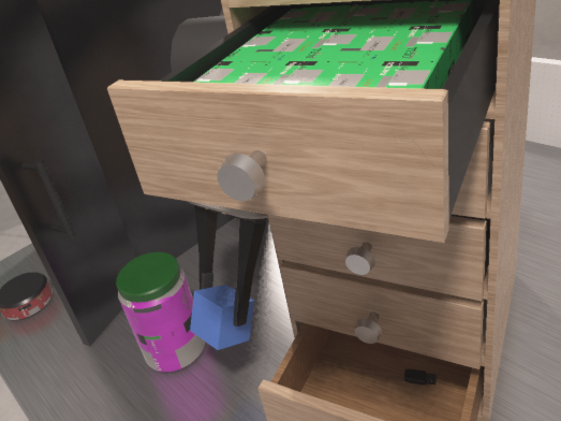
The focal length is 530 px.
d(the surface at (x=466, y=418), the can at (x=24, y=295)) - 687 millimetres.
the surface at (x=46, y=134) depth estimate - 676 millimetres.
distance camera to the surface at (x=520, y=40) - 450 millimetres.
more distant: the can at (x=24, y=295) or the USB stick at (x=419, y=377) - The can.
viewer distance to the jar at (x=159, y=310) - 676 millimetres.
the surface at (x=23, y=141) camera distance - 646 millimetres.
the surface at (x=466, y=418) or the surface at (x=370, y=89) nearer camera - The surface at (x=370, y=89).
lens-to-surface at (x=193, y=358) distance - 743 millimetres.
